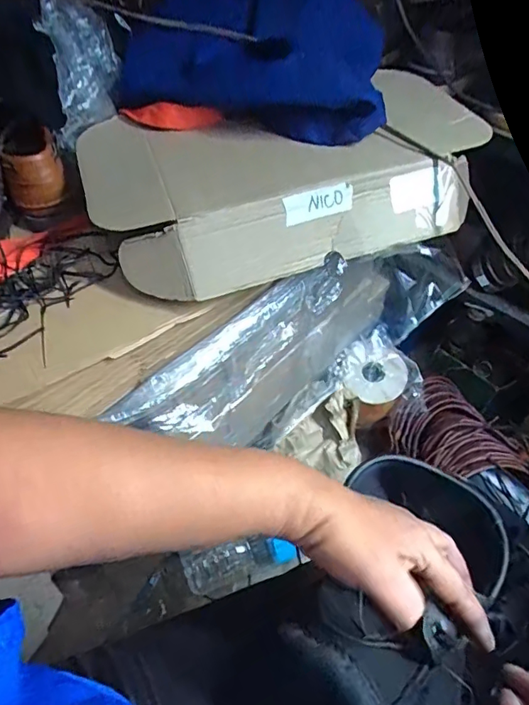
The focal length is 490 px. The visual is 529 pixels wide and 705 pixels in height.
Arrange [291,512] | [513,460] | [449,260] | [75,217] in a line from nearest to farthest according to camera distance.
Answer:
[291,512] < [75,217] < [449,260] < [513,460]

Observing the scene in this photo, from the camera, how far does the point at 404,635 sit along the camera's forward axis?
31.4 cm

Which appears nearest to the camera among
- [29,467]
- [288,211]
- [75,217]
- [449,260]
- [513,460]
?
[29,467]

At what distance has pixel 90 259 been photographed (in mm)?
477

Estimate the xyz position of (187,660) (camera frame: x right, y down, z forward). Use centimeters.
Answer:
(-5.1, 20.2, 32.5)

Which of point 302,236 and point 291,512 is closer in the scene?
point 291,512

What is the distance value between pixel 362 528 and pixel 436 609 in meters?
0.086

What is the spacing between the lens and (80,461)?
25.5 centimetres

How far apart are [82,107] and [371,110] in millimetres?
268

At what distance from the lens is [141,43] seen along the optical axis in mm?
475

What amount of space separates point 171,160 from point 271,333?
191 mm

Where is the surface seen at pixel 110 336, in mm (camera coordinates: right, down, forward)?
(-133, -14, 425)

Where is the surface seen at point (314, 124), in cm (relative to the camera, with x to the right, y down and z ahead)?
(4.4, -20.2, 43.6)

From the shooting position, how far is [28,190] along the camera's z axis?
1.542 ft

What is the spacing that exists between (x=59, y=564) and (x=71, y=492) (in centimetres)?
4.9

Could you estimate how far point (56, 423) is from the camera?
26.9 centimetres

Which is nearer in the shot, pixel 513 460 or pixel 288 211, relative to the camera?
pixel 288 211

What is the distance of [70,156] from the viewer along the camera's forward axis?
1.652ft

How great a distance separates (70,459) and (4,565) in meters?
0.065

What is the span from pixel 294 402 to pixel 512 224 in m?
0.378

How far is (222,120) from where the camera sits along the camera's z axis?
18.67 inches

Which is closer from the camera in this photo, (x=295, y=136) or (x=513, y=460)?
(x=295, y=136)

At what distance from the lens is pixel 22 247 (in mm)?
476
